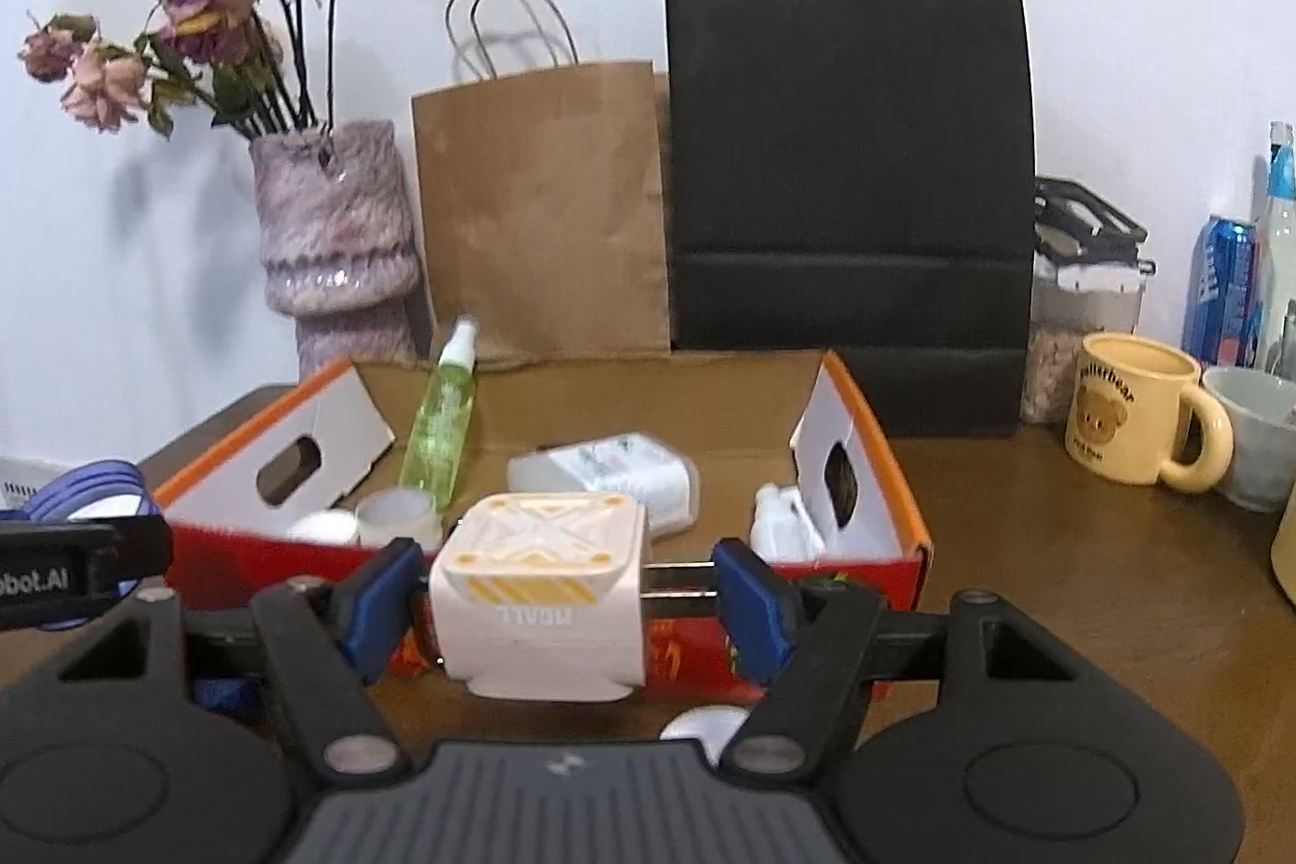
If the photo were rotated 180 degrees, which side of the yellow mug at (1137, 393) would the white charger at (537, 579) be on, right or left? Right.
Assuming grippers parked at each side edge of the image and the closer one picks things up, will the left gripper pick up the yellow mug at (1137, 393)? No.
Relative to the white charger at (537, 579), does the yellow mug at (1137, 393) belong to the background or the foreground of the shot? The background.
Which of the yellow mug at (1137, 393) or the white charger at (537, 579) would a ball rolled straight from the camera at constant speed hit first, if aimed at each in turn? The white charger.
